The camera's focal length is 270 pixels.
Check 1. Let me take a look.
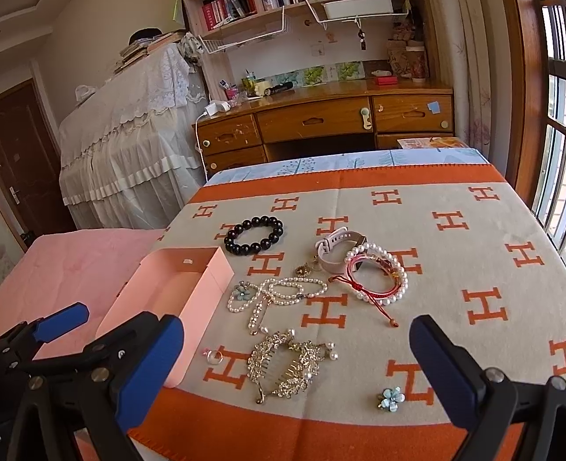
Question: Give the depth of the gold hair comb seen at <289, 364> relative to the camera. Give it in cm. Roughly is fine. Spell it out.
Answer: Twenty-three centimetres

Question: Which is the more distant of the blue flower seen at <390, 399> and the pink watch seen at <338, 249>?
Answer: The pink watch

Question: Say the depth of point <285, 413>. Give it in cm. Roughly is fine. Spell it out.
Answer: Nineteen centimetres

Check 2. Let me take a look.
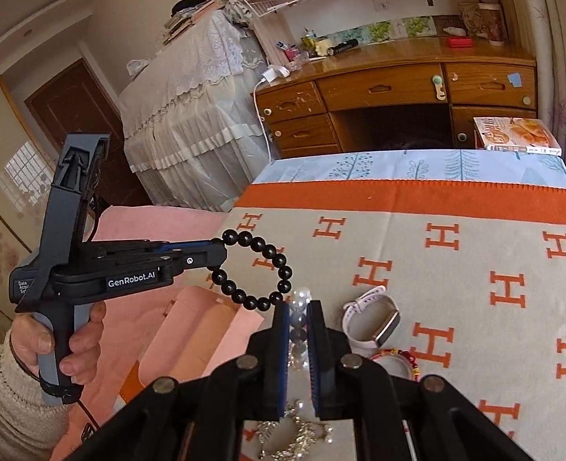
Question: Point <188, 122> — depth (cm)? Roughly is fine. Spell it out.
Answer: One hundred thirty-six centimetres

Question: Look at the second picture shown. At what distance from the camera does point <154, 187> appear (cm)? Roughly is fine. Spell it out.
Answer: Two hundred fourteen centimetres

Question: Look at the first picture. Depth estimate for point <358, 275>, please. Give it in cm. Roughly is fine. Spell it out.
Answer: Thirty centimetres

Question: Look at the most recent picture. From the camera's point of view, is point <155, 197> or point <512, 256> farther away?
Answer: Point <155, 197>

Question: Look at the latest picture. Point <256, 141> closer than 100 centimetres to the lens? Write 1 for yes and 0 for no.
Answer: 0

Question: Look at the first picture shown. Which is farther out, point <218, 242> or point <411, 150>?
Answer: Point <411, 150>

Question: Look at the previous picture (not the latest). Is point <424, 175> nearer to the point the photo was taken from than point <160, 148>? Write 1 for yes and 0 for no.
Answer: 1

